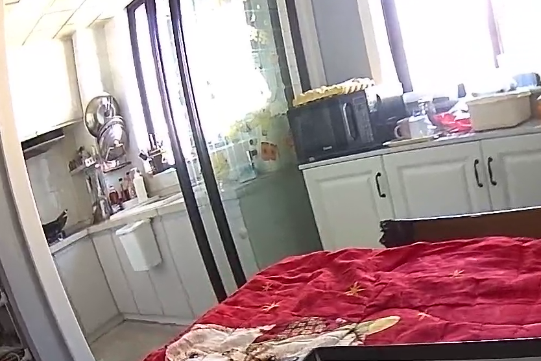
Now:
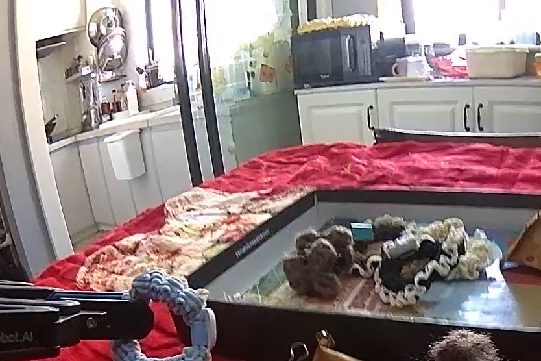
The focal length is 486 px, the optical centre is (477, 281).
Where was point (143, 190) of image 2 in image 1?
[162, 277]
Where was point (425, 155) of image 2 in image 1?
[436, 259]
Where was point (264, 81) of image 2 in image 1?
[267, 159]
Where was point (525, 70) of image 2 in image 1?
[530, 114]
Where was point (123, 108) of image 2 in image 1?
[132, 195]
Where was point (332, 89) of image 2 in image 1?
[337, 160]
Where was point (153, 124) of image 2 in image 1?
[163, 213]
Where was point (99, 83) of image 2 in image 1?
[104, 173]
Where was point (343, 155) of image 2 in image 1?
[348, 268]
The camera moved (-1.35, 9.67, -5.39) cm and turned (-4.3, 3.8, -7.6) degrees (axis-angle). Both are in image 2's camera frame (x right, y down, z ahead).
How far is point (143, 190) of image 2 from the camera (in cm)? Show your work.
Match in image 1: (162, 277)
Lens distortion: too large to triangulate
Estimated depth ≈ 247.6 cm
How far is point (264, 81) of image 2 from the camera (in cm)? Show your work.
Match in image 1: (267, 159)
Lens distortion: too large to triangulate
Estimated depth ≈ 201.6 cm
